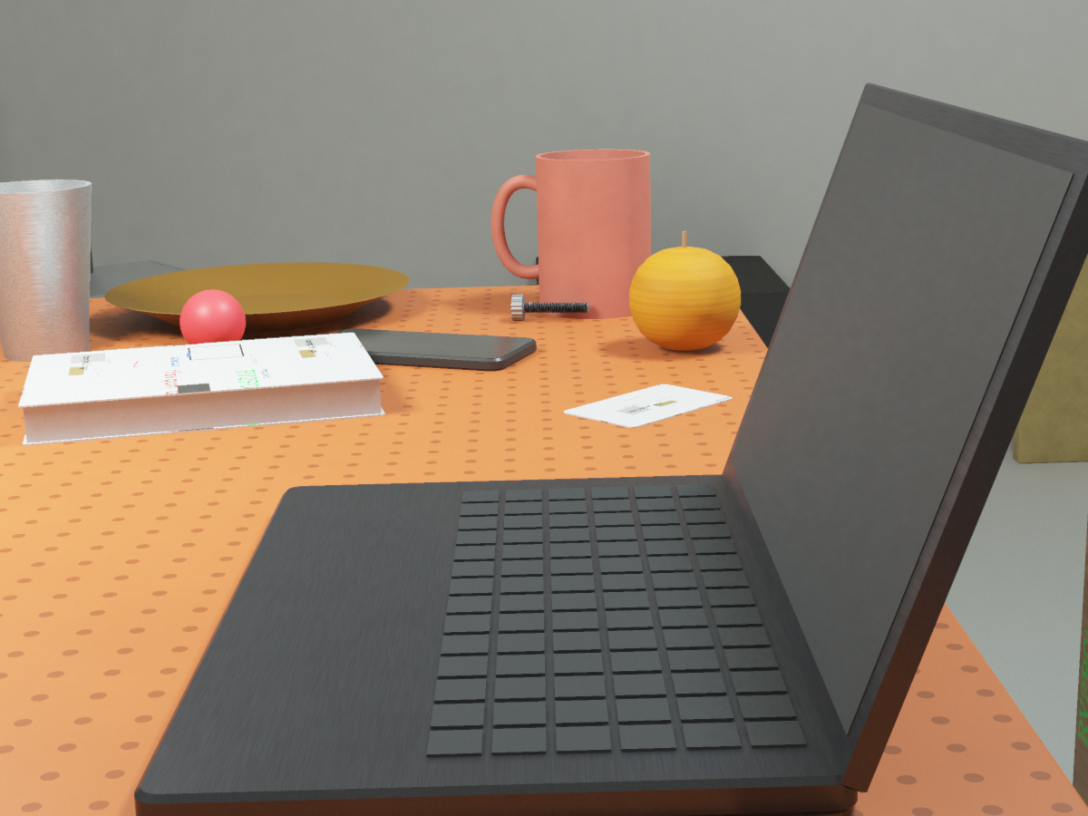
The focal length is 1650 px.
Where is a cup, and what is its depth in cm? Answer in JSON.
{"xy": [44, 267], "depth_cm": 107.4}
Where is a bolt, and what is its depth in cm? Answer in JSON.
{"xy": [543, 307], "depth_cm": 117.8}
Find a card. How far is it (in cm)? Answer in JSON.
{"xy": [647, 405], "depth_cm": 92.9}
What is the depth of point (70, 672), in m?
0.58
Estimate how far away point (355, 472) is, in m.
0.82
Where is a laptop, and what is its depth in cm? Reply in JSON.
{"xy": [670, 583], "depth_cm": 61.6}
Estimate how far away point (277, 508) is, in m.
0.72
